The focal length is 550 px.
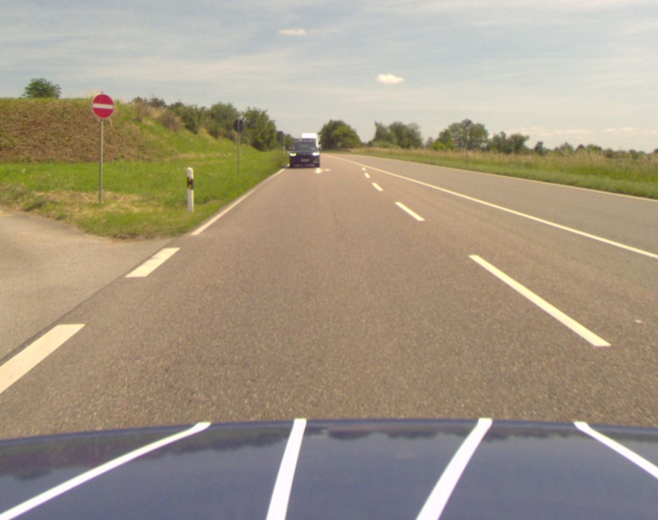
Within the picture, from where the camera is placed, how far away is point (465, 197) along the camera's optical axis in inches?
596

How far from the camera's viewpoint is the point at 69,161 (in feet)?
75.9

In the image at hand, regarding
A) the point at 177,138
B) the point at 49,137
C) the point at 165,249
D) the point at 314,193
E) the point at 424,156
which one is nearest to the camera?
the point at 165,249

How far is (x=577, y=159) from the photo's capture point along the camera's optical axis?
846 inches

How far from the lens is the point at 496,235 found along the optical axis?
9.43 m

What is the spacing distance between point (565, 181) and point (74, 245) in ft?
49.9

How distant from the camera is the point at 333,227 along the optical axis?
10.4 meters

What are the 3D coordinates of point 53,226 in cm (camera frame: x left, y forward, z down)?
(573, 1116, -69)

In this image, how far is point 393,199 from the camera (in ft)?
49.1

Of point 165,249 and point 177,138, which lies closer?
point 165,249

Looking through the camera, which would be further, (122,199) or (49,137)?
(49,137)

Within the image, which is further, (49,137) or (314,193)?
(49,137)

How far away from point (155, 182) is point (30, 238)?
8420 millimetres

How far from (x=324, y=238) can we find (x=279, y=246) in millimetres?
896

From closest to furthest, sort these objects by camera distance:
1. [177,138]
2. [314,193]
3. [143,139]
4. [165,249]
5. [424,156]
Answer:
1. [165,249]
2. [314,193]
3. [143,139]
4. [177,138]
5. [424,156]

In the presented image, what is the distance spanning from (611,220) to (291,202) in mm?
7483

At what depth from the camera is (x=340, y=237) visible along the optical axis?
9475mm

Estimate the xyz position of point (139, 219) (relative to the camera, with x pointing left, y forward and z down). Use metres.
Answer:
(4.10, 11.60, -0.87)

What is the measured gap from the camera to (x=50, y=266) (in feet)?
26.2

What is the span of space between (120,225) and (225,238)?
2.64m

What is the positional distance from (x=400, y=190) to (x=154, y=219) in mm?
8146

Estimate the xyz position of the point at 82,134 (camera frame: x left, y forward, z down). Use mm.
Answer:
(11903, 25096, -5947)

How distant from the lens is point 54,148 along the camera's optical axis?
77.8ft
